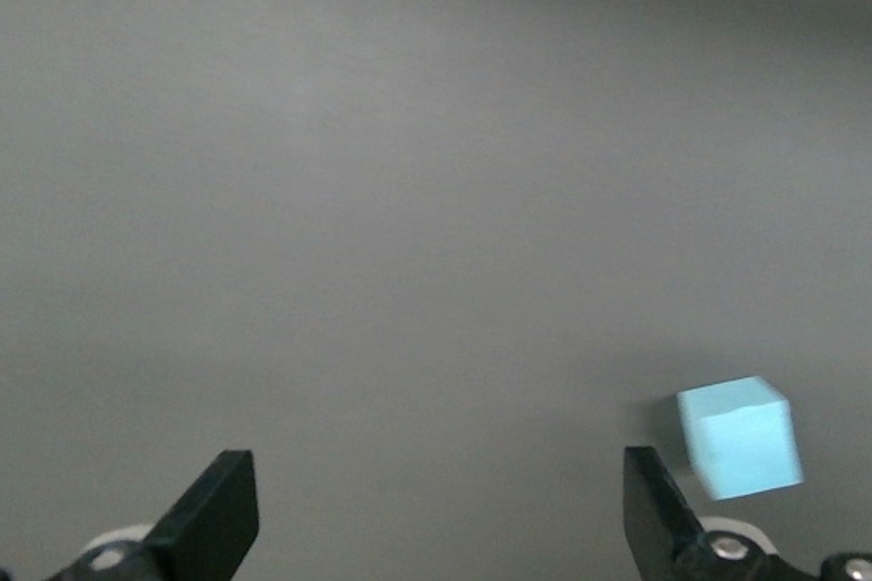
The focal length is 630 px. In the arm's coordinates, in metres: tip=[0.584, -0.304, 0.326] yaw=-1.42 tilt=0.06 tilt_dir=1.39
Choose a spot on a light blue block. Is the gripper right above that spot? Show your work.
Light blue block: at (739, 430)
Where the gripper would land: (491, 301)
Gap right in the image ≈ 0.172 m
Gap up in the image ≈ -0.084 m
Image right, in the arm's axes = (cos(yaw), sin(yaw)) = (cos(-1.42), sin(-1.42)) = (0.150, -0.989)
Image up, in the arm's axes = (-sin(yaw), cos(yaw)) = (0.989, 0.150)
Move = gap right * image right + gap up * image up = 0.172 * (0.150, -0.989) + (-0.084) * (0.989, 0.150) = (-0.057, -0.183) m
Target = tip + move = (0.584, -0.304) + (-0.057, -0.183) = (0.527, -0.487) m
Distance to move = sqrt((-0.057)^2 + (-0.183)^2) = 0.192 m
Lined up (within 0.02 m)? 0.192 >= 0.02, so no
